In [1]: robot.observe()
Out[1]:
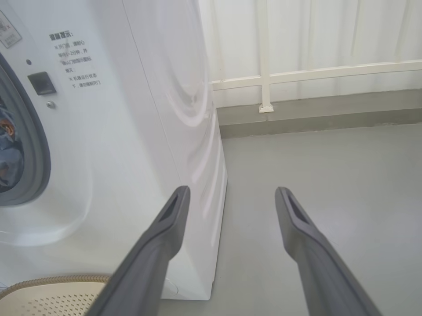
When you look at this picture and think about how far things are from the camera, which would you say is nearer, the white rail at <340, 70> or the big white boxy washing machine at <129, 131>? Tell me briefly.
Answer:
Should be the big white boxy washing machine.
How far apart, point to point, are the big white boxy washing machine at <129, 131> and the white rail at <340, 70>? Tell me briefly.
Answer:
Roughly 108.5 cm.
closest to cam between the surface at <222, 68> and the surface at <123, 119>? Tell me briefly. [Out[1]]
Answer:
The surface at <123, 119> sits closer.
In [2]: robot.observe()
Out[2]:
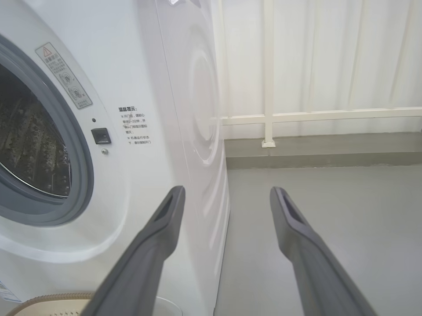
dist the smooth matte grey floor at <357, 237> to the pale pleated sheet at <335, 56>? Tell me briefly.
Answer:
About 83.2 cm apart.
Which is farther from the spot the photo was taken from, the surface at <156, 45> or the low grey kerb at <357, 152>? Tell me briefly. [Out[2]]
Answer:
The low grey kerb at <357, 152> lies farther out.
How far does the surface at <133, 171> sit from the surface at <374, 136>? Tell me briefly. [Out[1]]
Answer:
Close to 99.9 cm.
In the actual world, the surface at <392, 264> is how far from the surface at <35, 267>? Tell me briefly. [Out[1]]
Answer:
It comes to 76.1 cm.
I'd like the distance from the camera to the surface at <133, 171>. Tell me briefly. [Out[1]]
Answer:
About 25.6 cm.
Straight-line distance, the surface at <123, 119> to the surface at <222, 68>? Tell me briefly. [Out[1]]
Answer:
About 98.8 cm.
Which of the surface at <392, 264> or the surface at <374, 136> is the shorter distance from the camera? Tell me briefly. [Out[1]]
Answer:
The surface at <392, 264> is nearer the lens.
